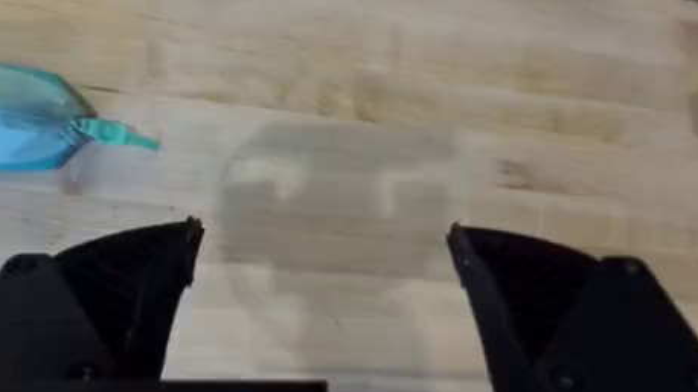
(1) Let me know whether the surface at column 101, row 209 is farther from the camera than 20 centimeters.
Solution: Yes
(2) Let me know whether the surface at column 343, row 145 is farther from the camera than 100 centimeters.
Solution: No
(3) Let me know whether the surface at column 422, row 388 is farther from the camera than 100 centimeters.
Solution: No
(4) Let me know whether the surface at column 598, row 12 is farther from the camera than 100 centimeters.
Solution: No
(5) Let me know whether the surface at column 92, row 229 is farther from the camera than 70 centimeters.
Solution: No
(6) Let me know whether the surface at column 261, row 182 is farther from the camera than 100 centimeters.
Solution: No
